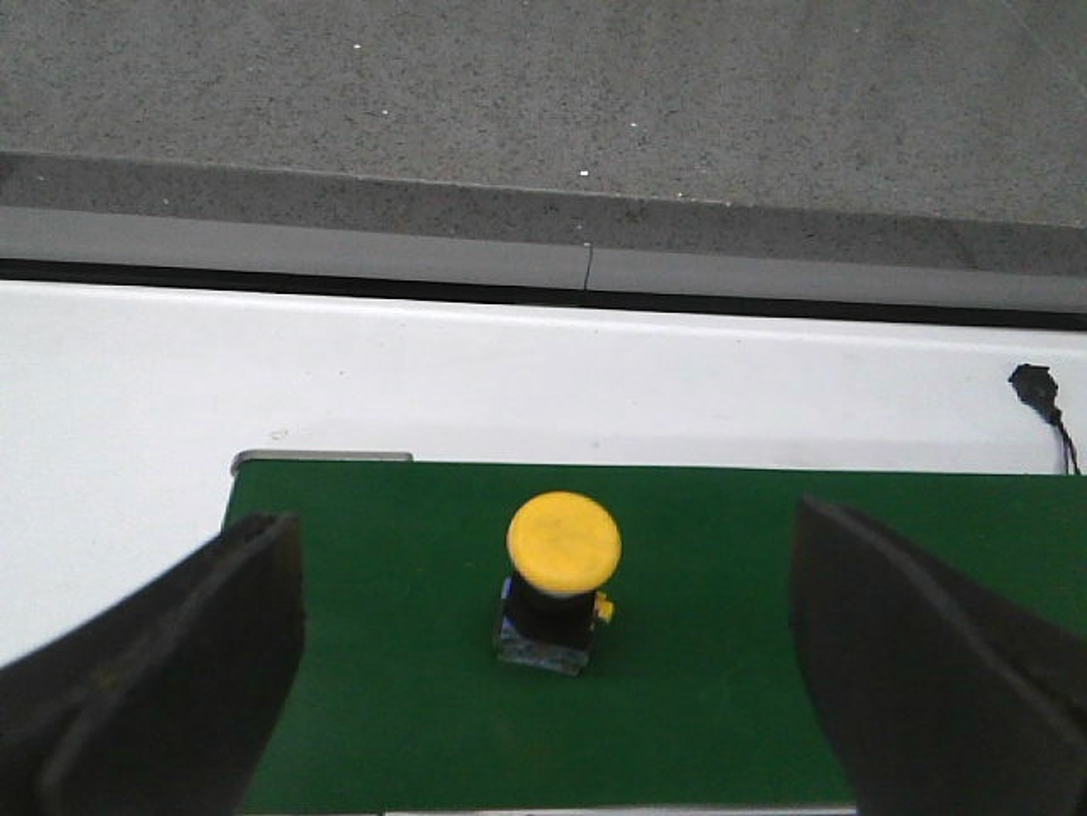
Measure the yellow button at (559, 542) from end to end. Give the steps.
Physical size ≈ 3.5 cm
Edges: (508, 542), (619, 542)
Size in pixels = 619 - 508 = 111 px
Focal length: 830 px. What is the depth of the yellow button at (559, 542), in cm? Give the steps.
Depth = focal length · physical size / size in pixels = 830 · 3.5 / 111 = 26.2 cm
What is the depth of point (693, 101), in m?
0.572
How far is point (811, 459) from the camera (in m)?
0.490
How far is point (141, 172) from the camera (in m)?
0.478
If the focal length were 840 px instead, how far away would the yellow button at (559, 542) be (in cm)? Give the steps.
Depth = focal length · physical size / size in pixels = 840 · 3.5 / 111 = 26.5 cm
